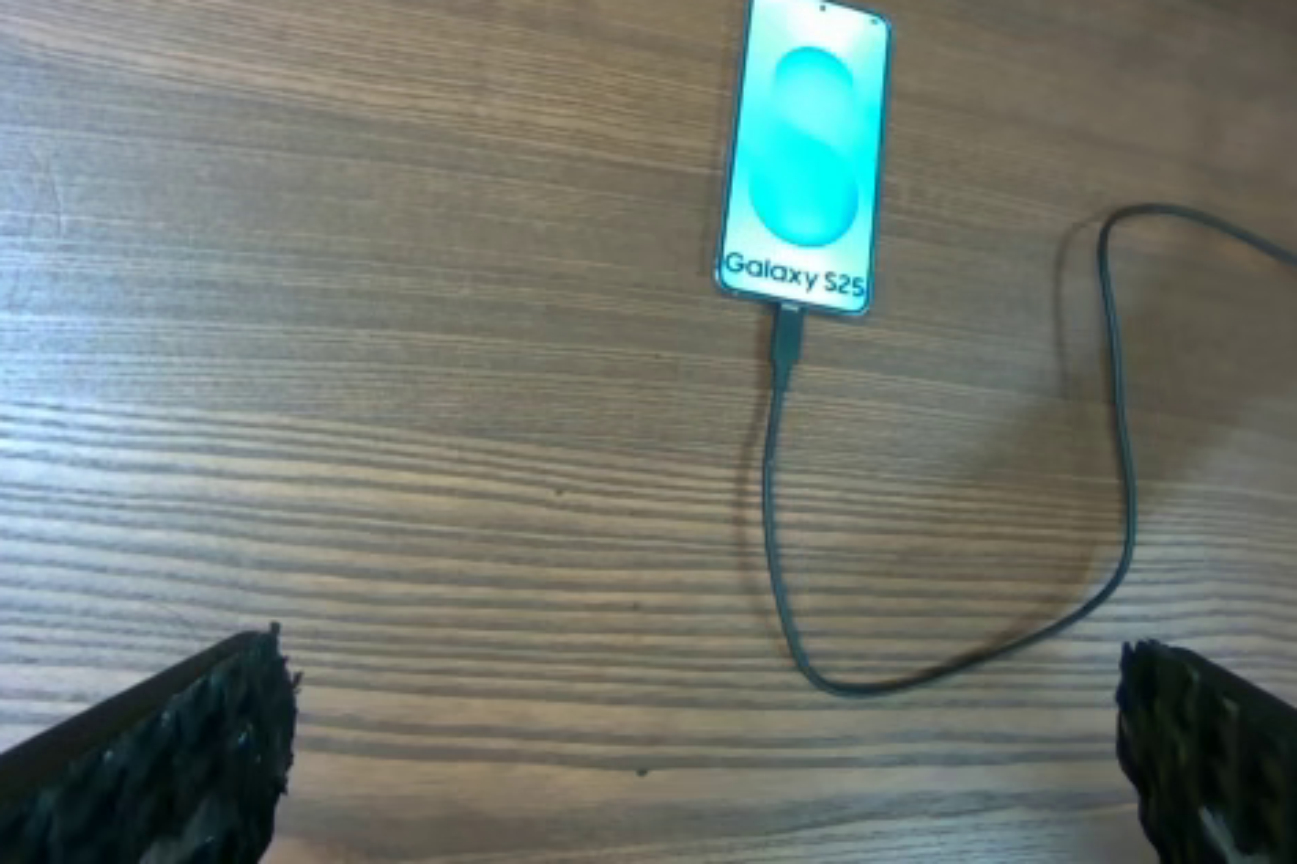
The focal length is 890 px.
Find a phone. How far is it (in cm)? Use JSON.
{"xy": [815, 64], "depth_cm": 40.0}
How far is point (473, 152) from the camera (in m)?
0.35
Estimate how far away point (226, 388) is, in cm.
31.4
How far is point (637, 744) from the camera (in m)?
0.34
